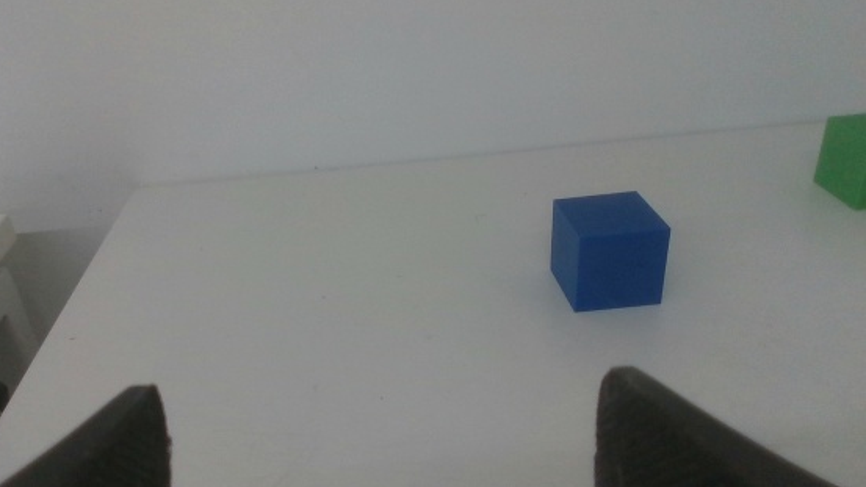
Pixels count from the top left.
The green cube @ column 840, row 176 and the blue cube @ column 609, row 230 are 0.23 meters apart.
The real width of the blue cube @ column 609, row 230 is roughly 0.07 meters.
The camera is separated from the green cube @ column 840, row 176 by 0.49 meters.
